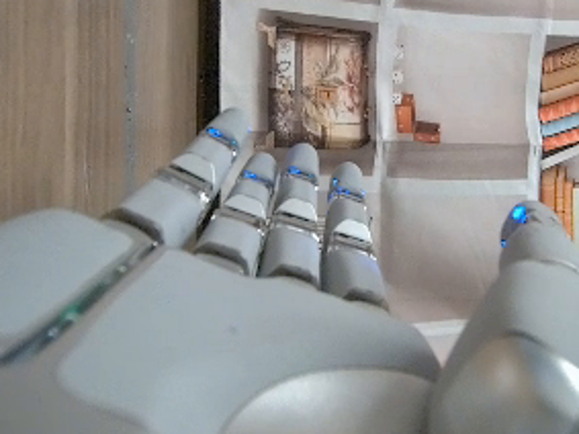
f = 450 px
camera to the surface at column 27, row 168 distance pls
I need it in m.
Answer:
about 0.207 metres
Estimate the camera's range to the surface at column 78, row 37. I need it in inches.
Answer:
about 9.5 inches
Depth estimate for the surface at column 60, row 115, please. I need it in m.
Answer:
about 0.230 metres
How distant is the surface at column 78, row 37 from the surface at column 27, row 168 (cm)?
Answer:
about 7.2 centimetres
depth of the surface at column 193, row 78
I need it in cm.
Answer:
about 50.3 centimetres
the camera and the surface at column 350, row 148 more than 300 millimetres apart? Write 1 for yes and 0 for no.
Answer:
1
